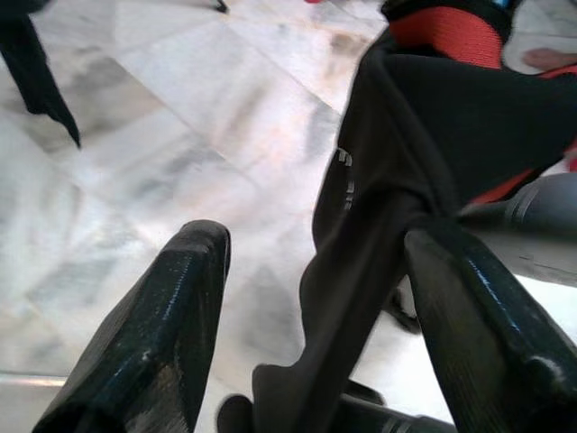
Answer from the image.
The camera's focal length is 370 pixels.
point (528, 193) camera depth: 34 cm
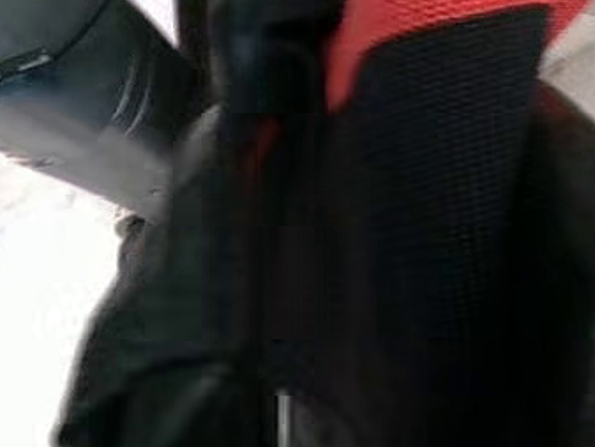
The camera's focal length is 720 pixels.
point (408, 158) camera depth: 6 cm
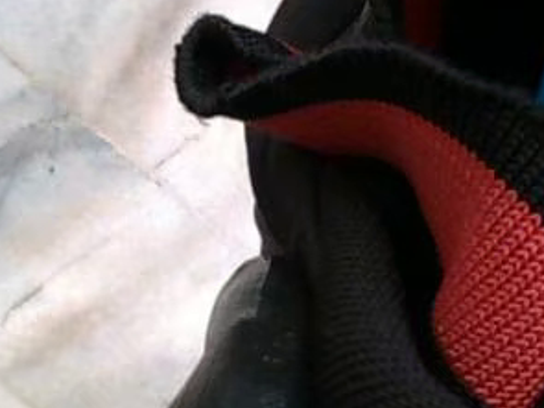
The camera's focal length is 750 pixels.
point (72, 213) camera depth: 88 cm
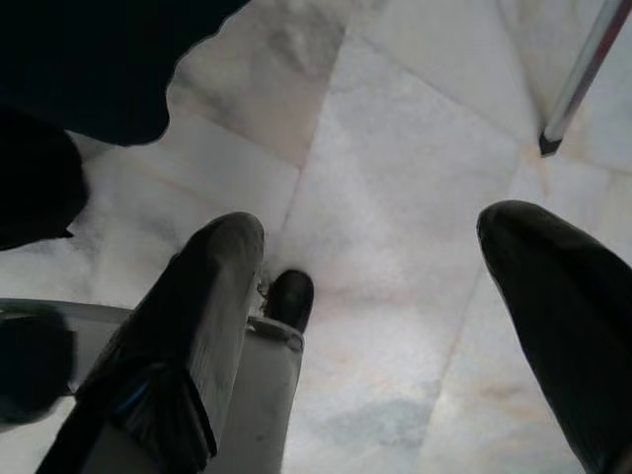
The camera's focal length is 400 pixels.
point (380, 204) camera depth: 62 cm
